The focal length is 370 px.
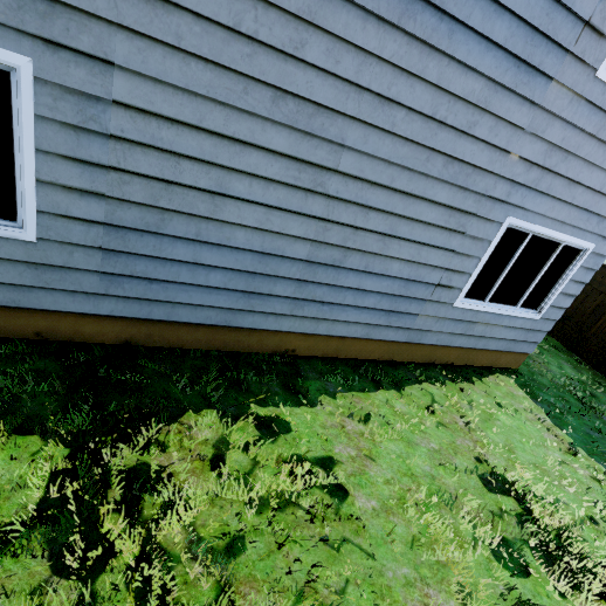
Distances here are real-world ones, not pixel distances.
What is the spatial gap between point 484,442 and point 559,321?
6120mm

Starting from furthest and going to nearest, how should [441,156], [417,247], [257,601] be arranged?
1. [417,247]
2. [441,156]
3. [257,601]

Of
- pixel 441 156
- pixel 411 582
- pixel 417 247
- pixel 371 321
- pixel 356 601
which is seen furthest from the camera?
pixel 371 321

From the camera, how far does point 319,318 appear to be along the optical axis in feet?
15.8

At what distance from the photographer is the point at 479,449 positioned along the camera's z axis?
15.1 ft

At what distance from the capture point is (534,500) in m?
4.23

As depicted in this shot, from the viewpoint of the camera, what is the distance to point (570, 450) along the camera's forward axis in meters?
5.31

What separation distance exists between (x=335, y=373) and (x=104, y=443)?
2.90 meters

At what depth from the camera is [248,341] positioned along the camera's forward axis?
4.68 metres

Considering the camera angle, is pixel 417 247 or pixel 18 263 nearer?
pixel 18 263

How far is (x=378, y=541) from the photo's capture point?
320 cm

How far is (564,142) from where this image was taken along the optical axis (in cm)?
441

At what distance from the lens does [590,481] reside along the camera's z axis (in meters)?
4.86

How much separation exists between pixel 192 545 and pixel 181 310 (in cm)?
228

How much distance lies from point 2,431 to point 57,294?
128 centimetres

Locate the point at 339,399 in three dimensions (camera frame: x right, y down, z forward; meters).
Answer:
(0.47, 1.22, 4.65)

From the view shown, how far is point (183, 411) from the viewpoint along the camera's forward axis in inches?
147

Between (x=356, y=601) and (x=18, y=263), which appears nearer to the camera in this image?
(x=356, y=601)

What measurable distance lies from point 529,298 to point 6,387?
6.85 metres

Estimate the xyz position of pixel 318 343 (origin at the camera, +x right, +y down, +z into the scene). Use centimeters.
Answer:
(22, 55, 506)

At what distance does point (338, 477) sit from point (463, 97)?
13.0ft

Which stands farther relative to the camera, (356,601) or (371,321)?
(371,321)

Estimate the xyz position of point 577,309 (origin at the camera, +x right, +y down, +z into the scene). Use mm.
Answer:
(6630, 164, 8899)
